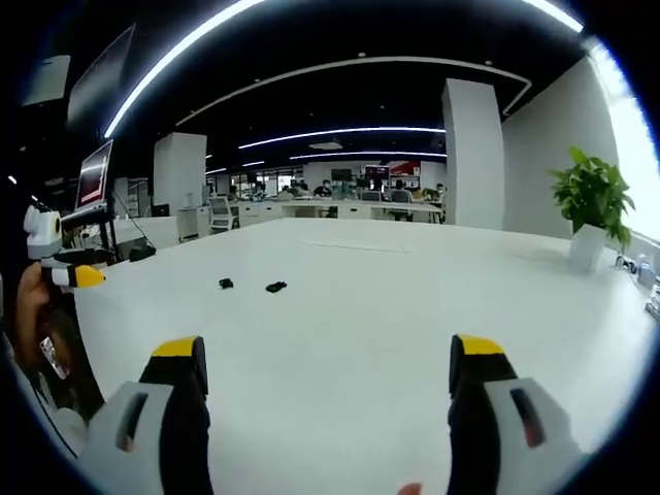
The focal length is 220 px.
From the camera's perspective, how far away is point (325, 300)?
30.0 cm

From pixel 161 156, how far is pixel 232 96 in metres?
2.46

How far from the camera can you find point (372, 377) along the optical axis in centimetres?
16.3

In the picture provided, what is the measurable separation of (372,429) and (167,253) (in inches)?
26.31

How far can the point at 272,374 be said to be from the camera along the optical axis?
0.545 ft

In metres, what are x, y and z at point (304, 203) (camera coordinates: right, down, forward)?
(-0.333, -0.593, 2.938)

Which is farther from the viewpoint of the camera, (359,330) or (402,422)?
(359,330)

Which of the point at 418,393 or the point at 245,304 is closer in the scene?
the point at 418,393

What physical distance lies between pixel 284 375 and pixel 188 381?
12.2 centimetres

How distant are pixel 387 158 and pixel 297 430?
19.190 feet

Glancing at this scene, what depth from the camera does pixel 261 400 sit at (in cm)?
13.6

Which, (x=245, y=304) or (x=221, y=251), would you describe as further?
(x=221, y=251)

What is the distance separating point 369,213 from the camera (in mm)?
2609

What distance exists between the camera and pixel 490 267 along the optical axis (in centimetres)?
40.3

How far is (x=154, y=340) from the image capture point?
0.563 ft

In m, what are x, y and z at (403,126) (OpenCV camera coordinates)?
(1.603, -2.578, 3.923)

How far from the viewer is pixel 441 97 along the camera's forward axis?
246.3 cm
